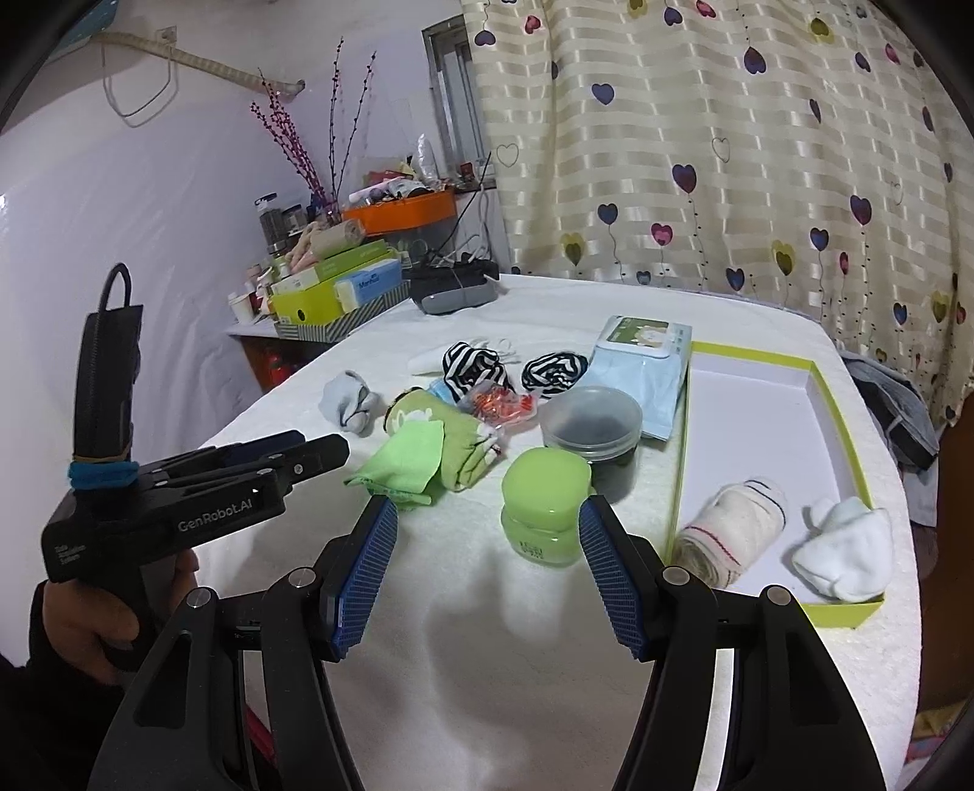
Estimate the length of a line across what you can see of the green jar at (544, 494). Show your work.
True span ≈ 7.0 cm
Opposite edges: (534, 562), (552, 447)
Span in pixels = √((552 − 534)² + (562 − 447)²) = 116 px
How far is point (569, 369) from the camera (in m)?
0.358
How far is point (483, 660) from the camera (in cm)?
17.1
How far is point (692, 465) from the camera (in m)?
0.254
